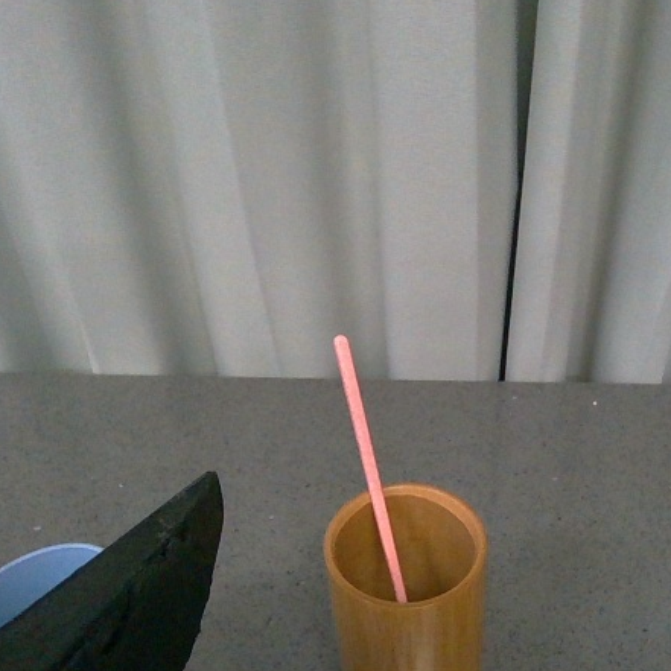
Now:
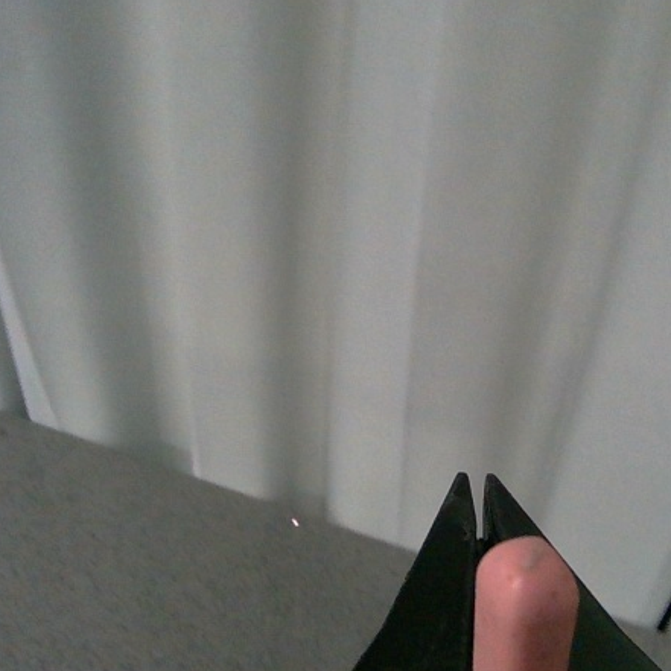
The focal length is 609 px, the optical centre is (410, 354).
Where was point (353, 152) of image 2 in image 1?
[156, 37]
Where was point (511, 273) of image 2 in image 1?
[299, 111]
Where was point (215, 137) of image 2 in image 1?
[39, 45]
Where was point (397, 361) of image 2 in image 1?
[232, 204]
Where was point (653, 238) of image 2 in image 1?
[385, 57]
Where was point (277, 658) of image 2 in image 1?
[191, 457]
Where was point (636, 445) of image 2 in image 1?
[423, 226]
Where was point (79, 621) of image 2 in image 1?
[15, 475]
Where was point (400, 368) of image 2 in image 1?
[236, 210]
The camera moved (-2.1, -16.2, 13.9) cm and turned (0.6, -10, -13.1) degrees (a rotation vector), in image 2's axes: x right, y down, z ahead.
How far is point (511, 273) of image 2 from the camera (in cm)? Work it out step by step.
Same point in image 1: (299, 111)
Lens distortion: small
With the camera's turn undone = (299, 111) rotated by (-0.6, 10, 13.1) degrees = (462, 114)
Parallax in y = 114 - 273 = -159 px
Pixels from centre = 114 - 354 = -240 px
Depth = (focal length * move down - pixels from centre * move ahead) / parallax = (609 * (-16.2) - (-240) * 13.9) / (-159) = (-9865.8 - (-3336)) / (-159) = -6529.8 / (-159) = 41.1 cm
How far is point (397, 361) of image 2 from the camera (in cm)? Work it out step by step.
Same point in image 1: (232, 204)
Lens distortion: small
With the camera's turn undone = (232, 204) rotated by (-0.6, 10, 13.1) degrees = (378, 192)
Parallax in y = 192 - 361 = -169 px
Pixels from centre = 192 - 354 = -162 px
Depth = (focal length * move down - pixels from centre * move ahead) / parallax = (609 * (-16.2) - (-162) * 13.9) / (-169) = (-9865.8 - (-2251.8)) / (-169) = -7614 / (-169) = 45.1 cm
